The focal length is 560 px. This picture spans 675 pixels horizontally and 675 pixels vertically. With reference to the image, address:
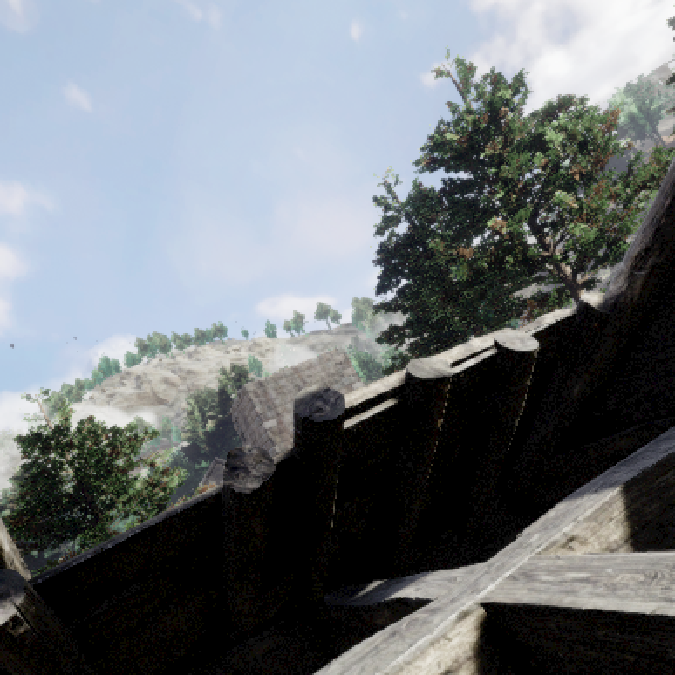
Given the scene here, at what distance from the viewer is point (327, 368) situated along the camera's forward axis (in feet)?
95.9

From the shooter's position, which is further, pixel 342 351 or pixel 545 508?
pixel 342 351

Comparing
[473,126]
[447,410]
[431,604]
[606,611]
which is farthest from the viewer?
[473,126]

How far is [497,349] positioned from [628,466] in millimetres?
1127

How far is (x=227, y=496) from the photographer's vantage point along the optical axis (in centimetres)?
274

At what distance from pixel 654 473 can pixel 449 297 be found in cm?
852

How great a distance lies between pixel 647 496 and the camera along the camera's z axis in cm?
305

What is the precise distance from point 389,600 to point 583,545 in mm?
1133

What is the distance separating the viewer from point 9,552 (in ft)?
8.19

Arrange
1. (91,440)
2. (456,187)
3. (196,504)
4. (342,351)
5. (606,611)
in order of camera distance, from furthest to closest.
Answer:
(342,351) > (91,440) > (456,187) > (196,504) > (606,611)

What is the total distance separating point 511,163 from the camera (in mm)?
10082

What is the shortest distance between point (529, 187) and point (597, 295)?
6.94 metres

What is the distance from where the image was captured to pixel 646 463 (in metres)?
3.25

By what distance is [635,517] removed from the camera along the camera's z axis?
2968 mm

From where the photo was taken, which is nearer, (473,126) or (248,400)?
(473,126)

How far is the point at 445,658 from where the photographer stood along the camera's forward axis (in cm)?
225

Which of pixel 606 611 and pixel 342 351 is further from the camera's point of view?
pixel 342 351

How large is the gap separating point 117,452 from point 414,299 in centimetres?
1023

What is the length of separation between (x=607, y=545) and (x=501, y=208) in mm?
8460

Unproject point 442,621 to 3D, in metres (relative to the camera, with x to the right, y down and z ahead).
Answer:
(0.45, 1.23, 2.31)

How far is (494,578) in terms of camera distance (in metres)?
2.53

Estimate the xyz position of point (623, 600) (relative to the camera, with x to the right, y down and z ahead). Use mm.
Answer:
(936, 872, 1799)

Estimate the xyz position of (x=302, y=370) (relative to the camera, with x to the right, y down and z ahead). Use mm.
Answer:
(-1849, 1845, 28660)
